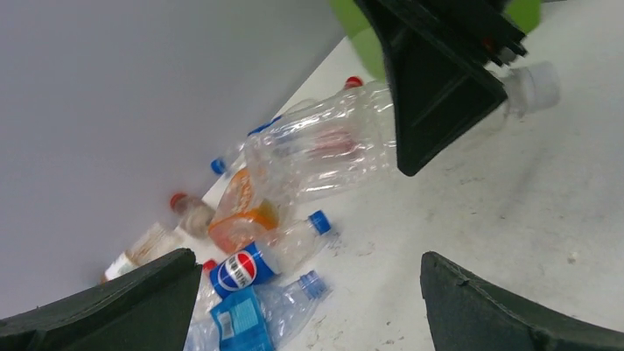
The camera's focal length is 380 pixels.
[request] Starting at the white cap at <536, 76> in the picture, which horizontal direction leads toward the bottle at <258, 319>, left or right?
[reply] left
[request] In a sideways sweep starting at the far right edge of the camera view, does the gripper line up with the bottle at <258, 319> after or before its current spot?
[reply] after
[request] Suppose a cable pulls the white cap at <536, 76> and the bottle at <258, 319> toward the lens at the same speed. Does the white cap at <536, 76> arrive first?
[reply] yes
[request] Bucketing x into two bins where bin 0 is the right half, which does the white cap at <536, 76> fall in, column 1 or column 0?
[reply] column 0
